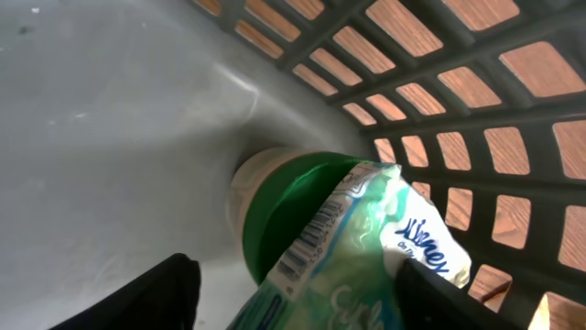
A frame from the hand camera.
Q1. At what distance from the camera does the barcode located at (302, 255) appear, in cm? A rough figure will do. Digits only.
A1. 8

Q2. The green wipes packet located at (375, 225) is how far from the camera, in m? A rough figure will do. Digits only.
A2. 0.08

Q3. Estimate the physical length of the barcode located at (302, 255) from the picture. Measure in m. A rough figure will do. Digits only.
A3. 0.02

